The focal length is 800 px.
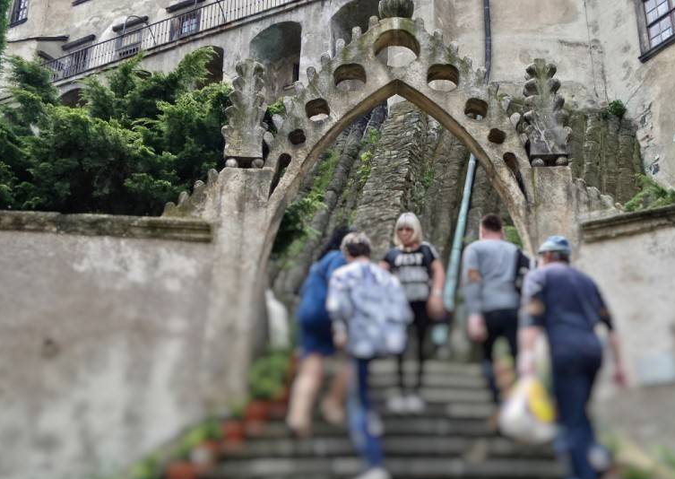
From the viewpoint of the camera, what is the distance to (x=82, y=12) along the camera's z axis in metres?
29.5

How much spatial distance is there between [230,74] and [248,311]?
705 inches

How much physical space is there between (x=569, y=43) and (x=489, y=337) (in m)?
16.0

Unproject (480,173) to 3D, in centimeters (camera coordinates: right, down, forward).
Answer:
(266, -122, 1470)

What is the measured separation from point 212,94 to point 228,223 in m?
6.26

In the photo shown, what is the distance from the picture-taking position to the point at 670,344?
504cm

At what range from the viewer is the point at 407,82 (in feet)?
22.6

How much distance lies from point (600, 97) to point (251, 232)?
14270mm

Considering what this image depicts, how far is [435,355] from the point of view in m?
5.26

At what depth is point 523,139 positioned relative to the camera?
677cm

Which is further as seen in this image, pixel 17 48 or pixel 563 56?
pixel 17 48

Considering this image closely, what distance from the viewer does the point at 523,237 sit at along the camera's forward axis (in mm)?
6473

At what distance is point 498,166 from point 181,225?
2.65 metres

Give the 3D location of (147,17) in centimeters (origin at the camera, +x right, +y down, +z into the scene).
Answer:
(-639, -749, 2767)

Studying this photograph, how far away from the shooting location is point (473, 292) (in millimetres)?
5443

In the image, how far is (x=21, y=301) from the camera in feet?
19.6

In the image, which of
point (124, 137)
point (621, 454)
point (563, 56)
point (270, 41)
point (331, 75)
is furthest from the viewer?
point (270, 41)

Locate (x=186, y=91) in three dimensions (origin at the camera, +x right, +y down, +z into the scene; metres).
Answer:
(-2.41, -2.35, 13.02)

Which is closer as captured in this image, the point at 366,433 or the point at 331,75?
the point at 366,433

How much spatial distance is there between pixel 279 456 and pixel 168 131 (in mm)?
7886

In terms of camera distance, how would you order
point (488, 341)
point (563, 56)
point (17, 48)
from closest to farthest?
point (488, 341)
point (563, 56)
point (17, 48)

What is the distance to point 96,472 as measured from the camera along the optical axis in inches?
196

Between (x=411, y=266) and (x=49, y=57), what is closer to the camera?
(x=411, y=266)
